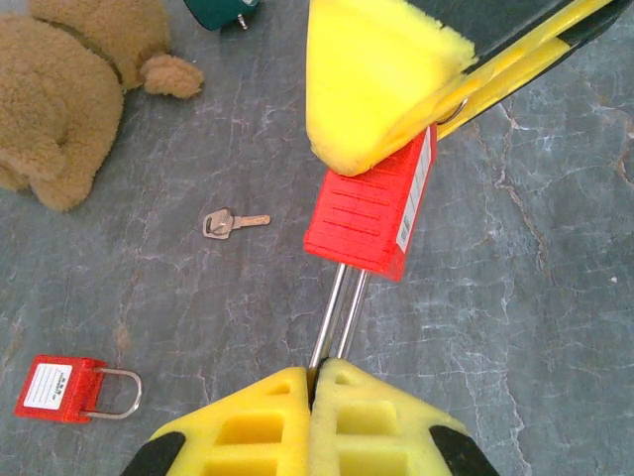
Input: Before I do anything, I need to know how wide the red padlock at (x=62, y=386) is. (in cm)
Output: 3.9cm
